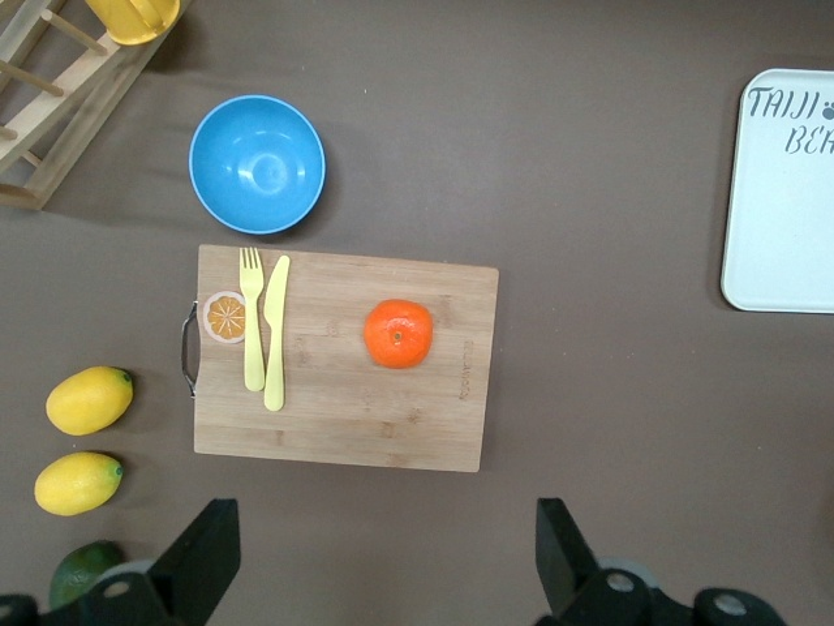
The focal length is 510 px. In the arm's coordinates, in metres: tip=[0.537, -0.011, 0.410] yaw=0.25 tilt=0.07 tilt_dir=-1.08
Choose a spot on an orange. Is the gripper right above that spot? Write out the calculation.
Orange: at (398, 326)
Spot straight below the gripper: (405, 326)
Error right in the image: about -0.007 m
Error up in the image: about 0.001 m
Image right, in the arm's axes = (cos(yaw), sin(yaw)) = (cos(0.25), sin(0.25)) = (0.969, 0.247)
Image up, in the arm's axes = (-sin(yaw), cos(yaw)) = (-0.247, 0.969)
Move = error right * image right + error up * image up = -0.007 * (0.969, 0.247) + 0.001 * (-0.247, 0.969) = (-0.007, -0.001) m
New position = tip + move = (0.537, -0.011) + (-0.007, -0.001) = (0.530, -0.012) m
Length of the move = sqrt((-0.007)^2 + (-0.001)^2) = 0.007 m
Lined up (within 0.02 m)? 0.007 < 0.02, so yes
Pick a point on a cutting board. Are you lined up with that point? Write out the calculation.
Cutting board: at (355, 411)
Spot straight below the gripper: (405, 326)
Error right in the image: about -0.060 m
Error up in the image: about -0.104 m
Image right, in the arm's axes = (cos(yaw), sin(yaw)) = (cos(0.25), sin(0.25)) = (0.969, 0.247)
Image up, in the arm's axes = (-sin(yaw), cos(yaw)) = (-0.247, 0.969)
Move = error right * image right + error up * image up = -0.060 * (0.969, 0.247) + (-0.104) * (-0.247, 0.969) = (-0.032, -0.116) m
New position = tip + move = (0.537, -0.011) + (-0.032, -0.116) = (0.505, -0.127) m
Length of the move = sqrt((-0.032)^2 + (-0.116)^2) = 0.120 m
Lined up (within 0.02 m)? 0.120 >= 0.02, so no
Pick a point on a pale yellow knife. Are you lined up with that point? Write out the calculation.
Pale yellow knife: at (276, 292)
Spot straight below the gripper: (405, 326)
Error right in the image: about -0.141 m
Error up in the image: about 0.032 m
Image right, in the arm's axes = (cos(yaw), sin(yaw)) = (cos(0.25), sin(0.25)) = (0.969, 0.247)
Image up, in the arm's axes = (-sin(yaw), cos(yaw)) = (-0.247, 0.969)
Move = error right * image right + error up * image up = -0.141 * (0.969, 0.247) + 0.032 * (-0.247, 0.969) = (-0.145, -0.004) m
New position = tip + move = (0.537, -0.011) + (-0.145, -0.004) = (0.392, -0.015) m
Length of the move = sqrt((-0.145)^2 + (-0.004)^2) = 0.145 m
Lined up (within 0.02 m)? 0.145 >= 0.02, so no
